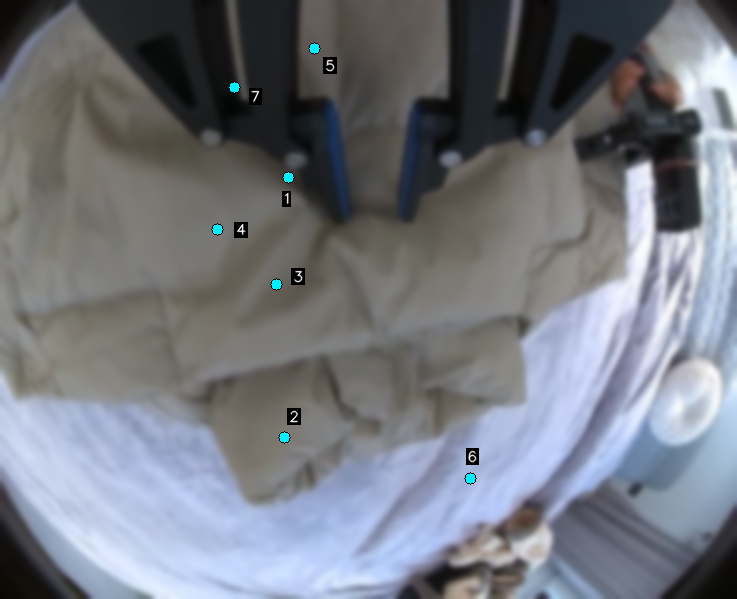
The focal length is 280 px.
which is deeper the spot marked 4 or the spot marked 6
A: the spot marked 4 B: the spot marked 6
B: the spot marked 6

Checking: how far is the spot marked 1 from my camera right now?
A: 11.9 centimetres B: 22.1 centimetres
A: 11.9 centimetres

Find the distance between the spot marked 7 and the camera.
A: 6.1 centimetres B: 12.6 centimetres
A: 6.1 centimetres

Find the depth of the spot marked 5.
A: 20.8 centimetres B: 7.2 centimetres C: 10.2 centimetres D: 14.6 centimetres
C: 10.2 centimetres

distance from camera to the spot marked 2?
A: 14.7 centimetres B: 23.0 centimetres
A: 14.7 centimetres

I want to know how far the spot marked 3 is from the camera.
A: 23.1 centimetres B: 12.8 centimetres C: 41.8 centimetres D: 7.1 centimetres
B: 12.8 centimetres

